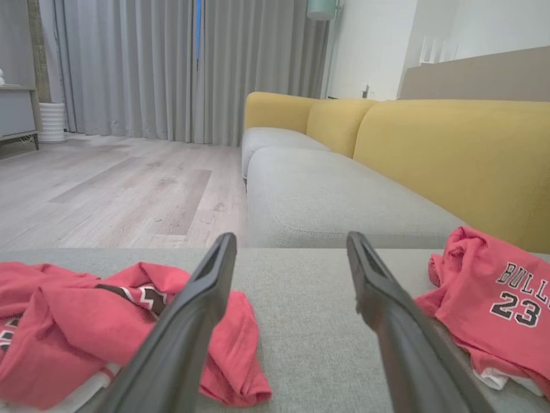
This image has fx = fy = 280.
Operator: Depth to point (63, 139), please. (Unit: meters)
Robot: 2.714m
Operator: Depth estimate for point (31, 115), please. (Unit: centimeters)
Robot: 222.9cm
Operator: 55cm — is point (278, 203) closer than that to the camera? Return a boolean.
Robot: False
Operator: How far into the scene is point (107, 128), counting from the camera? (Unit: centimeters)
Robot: 331.9cm
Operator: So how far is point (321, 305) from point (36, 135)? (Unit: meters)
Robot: 2.932m
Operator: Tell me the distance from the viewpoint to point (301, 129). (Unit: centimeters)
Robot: 271.0cm
